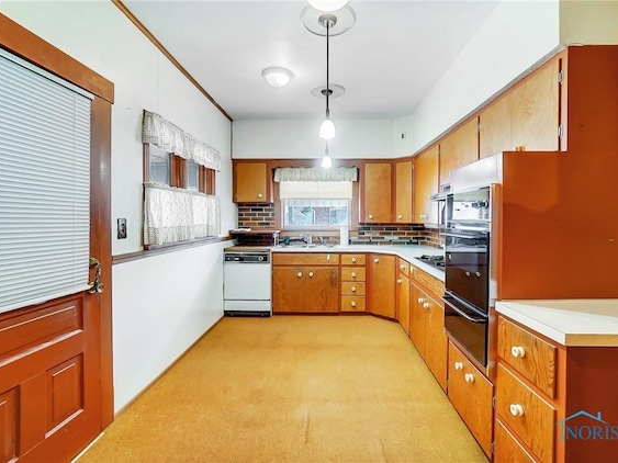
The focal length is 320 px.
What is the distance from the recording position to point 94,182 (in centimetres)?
181

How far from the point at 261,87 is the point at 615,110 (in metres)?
2.80

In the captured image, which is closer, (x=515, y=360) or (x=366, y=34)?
(x=515, y=360)

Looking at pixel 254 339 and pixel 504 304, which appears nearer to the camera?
pixel 504 304

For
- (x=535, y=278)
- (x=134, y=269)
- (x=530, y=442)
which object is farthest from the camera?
(x=134, y=269)

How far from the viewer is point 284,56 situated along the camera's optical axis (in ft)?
8.73

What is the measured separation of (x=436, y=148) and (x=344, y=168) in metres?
1.36

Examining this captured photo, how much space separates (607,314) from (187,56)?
10.4ft

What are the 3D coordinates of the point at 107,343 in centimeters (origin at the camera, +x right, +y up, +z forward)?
(-115, -65, 192)

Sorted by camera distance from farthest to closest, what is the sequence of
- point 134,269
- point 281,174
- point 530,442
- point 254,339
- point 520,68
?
point 281,174, point 254,339, point 134,269, point 520,68, point 530,442

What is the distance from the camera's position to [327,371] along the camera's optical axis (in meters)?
2.58

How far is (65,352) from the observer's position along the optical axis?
5.40 ft

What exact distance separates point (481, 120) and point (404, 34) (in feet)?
2.73

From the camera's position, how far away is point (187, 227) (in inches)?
116

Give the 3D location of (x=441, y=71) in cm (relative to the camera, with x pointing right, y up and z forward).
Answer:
(121, 145, 287)

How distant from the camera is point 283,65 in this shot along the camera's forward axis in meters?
2.81

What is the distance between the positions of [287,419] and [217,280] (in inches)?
85.9

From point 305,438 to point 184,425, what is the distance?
29.0 inches

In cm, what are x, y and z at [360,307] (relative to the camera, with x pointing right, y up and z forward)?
(65, -95, 398)

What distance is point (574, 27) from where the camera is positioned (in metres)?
1.43

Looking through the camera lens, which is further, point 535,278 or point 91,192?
point 91,192

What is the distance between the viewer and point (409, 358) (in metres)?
2.77

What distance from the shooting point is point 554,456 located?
1.10m
